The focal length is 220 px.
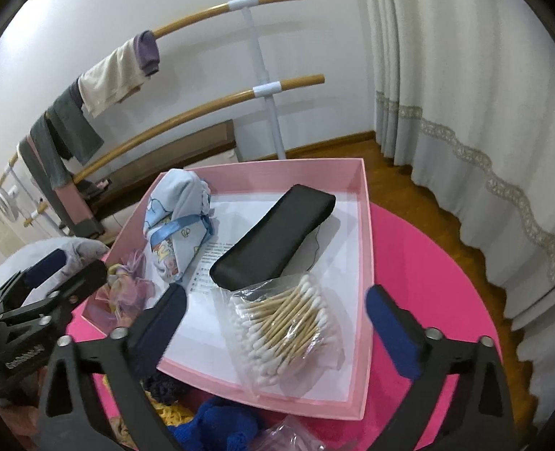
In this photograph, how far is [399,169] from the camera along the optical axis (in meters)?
1.29

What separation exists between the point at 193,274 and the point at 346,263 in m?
0.16

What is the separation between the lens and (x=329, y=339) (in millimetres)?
137

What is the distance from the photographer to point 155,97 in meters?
1.02

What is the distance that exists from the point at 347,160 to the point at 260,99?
1199 mm

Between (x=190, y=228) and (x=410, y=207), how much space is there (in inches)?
47.21

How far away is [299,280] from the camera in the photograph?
171mm

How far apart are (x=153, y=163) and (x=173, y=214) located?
112.5cm

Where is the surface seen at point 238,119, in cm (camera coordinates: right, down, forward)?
(-24.4, -65.7, 126.2)

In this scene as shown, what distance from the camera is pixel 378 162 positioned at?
137.1cm

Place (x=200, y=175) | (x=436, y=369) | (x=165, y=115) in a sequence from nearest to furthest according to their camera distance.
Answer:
1. (x=436, y=369)
2. (x=200, y=175)
3. (x=165, y=115)

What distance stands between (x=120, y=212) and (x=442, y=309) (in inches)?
58.08

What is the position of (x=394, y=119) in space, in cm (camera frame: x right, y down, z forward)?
(68.9, -62.3, 107.7)

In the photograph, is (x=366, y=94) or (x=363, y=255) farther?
(x=366, y=94)

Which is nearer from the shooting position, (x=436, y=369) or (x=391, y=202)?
(x=436, y=369)

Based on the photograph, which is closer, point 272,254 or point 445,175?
point 272,254

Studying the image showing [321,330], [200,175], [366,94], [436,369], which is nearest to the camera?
[436,369]

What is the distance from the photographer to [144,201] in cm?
26.9

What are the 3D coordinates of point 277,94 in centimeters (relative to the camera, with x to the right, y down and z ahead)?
(0.3, -80.9, 121.5)

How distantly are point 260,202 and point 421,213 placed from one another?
111.4 centimetres

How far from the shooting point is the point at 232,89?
3.684 feet

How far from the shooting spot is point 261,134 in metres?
1.38

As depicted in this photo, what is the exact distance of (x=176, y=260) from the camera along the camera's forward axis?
21.3 cm
